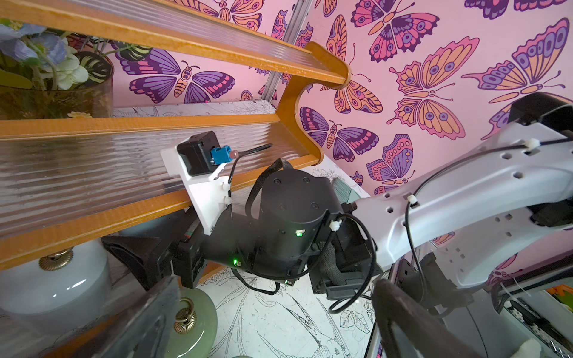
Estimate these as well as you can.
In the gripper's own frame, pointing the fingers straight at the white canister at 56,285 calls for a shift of 194 millimeters left and 72 millimeters down.
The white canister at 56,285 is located 213 millimeters from the end effector's fingertips.
